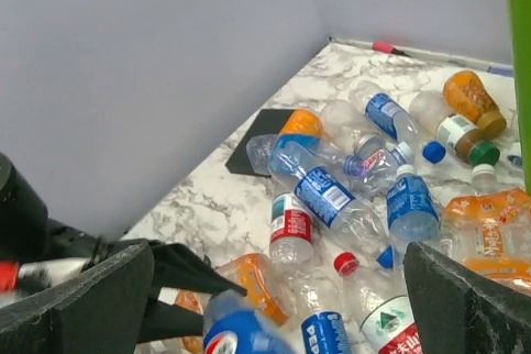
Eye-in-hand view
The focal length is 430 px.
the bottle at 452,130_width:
1.9 inches
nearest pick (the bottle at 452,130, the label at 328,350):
The label
